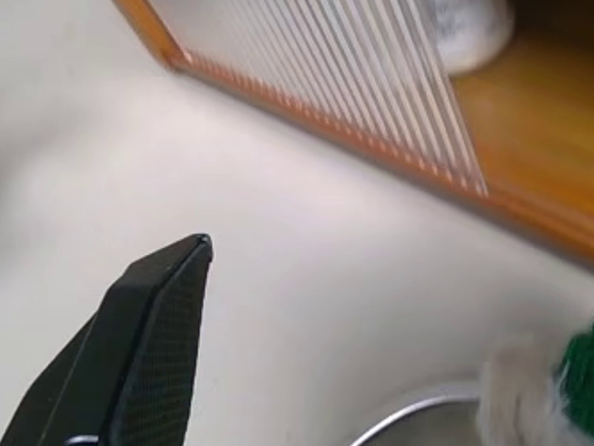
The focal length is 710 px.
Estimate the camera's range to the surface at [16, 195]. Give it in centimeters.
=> 38.5 cm
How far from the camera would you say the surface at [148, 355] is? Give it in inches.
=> 3.1 in
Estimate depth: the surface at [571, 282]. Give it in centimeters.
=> 21.7 cm
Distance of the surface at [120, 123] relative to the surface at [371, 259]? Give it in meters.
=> 0.191 m
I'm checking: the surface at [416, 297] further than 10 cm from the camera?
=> yes
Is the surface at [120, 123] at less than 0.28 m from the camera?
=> no
